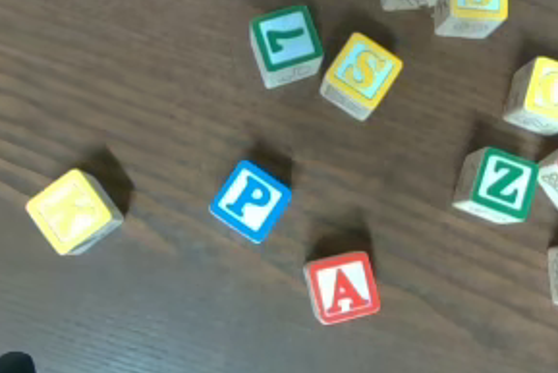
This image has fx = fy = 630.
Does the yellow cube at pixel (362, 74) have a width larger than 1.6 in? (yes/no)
No.
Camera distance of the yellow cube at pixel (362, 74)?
Approximately 31.4 cm.
